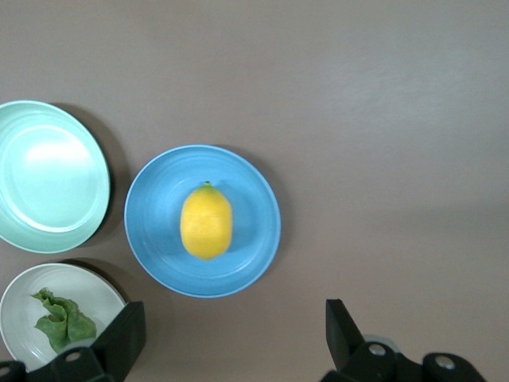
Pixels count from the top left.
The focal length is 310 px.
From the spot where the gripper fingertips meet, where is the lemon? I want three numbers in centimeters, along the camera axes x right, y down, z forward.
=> (-4.5, -3.3, 17.5)
